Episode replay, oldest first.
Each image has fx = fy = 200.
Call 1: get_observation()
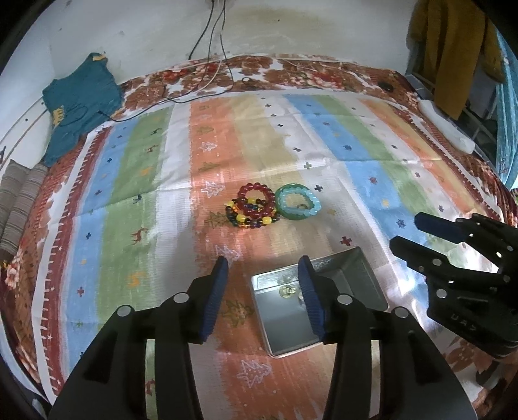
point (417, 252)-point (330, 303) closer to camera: Point (330, 303).
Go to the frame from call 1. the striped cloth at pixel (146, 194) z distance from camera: 33.2 cm.
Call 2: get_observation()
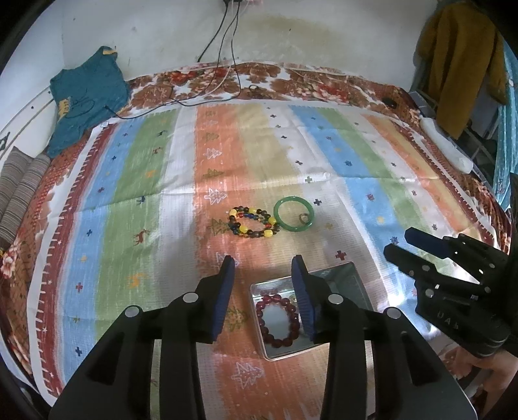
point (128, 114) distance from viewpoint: 54.4 cm.
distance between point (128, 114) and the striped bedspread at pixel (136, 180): 40.6 cm.
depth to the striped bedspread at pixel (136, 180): 36.6 cm.
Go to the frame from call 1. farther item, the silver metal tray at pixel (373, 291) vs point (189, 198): Point (189, 198).
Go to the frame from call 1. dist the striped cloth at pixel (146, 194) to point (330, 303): 36.7 cm.
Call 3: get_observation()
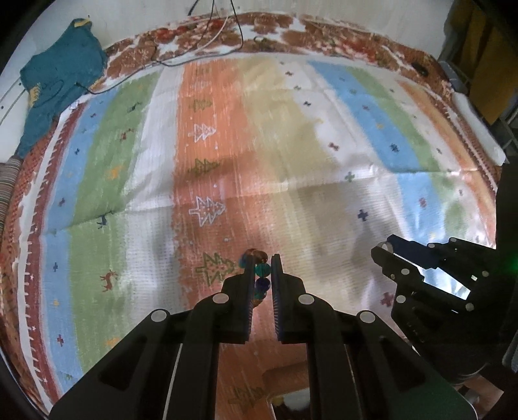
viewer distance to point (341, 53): 47.5 cm.
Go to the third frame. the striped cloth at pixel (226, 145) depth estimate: 26.8 cm.
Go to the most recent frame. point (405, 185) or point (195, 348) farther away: Point (405, 185).
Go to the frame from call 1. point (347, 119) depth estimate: 54.5 cm.
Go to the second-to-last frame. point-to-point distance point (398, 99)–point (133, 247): 133.2 cm.
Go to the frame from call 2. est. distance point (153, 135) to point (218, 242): 38.7 cm.
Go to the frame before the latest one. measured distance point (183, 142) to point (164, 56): 67.3 cm.
